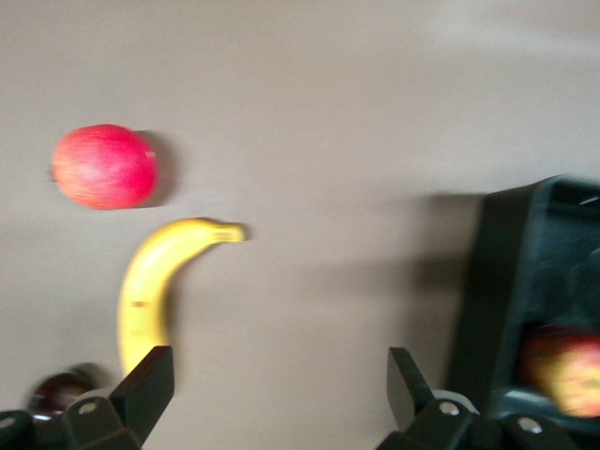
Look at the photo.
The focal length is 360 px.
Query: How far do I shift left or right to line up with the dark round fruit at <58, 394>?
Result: My estimate is 210 mm left.
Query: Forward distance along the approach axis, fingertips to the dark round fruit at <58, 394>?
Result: 152 mm forward.
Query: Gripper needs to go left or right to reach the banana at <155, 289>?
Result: Should be left.
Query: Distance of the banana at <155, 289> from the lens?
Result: I'd estimate 327 mm.
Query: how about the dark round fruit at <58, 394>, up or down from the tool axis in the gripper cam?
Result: Go down.
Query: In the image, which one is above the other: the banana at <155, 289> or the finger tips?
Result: The banana at <155, 289> appears above the finger tips in the image.
